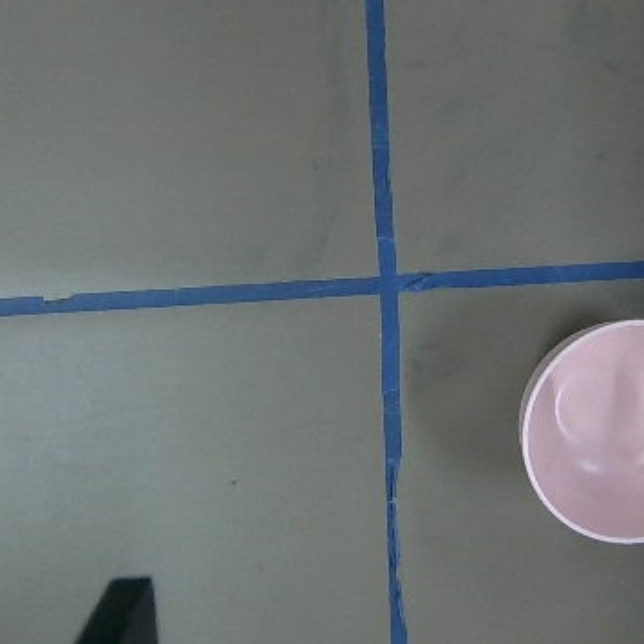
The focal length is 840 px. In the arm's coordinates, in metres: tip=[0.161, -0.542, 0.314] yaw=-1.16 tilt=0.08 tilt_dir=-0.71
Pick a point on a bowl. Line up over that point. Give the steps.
Bowl: pixel (632, 406)
Where the gripper would land: (328, 357)
Gap right in the picture ~ 0.173 m
Gap up in the picture ~ -0.034 m
Picture right, in the arm's axes = (cos(yaw), sin(yaw)) = (cos(-1.16), sin(-1.16)) = (0.399, -0.917)
Picture up, in the arm's axes = (-sin(yaw), cos(yaw)) = (0.917, 0.399)
Move = gap right * picture right + gap up * picture up = 0.173 * (0.399, -0.917) + (-0.034) * (0.917, 0.399) = (0.038, -0.172) m
Target = tip + move = (0.161, -0.542) + (0.038, -0.172) = (0.199, -0.714) m
Distance to move = sqrt(0.038**2 + (-0.172)**2) = 0.176 m
Already lined up (within 0.02 m)? 0.176 >= 0.02, so no
